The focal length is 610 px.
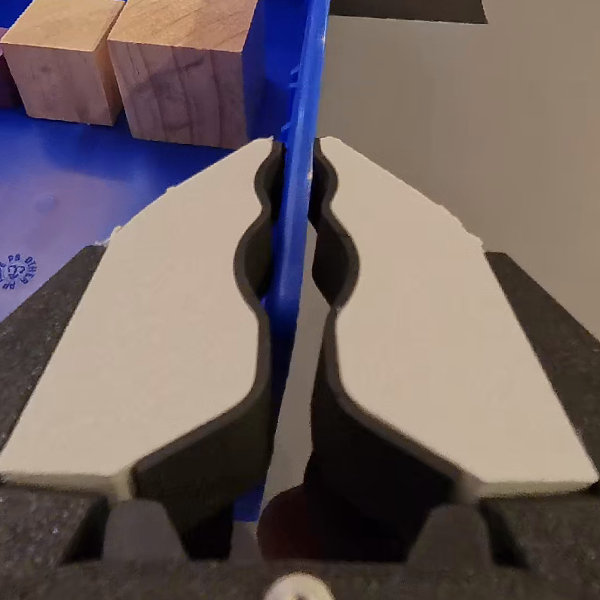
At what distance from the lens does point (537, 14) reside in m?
0.31

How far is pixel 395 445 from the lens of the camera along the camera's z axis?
0.07 m

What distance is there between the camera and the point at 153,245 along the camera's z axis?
93 mm

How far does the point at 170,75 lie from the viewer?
0.707ft

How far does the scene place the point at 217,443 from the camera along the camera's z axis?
72 millimetres

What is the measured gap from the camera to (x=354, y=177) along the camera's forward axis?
109 mm

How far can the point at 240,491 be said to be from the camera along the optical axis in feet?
0.26
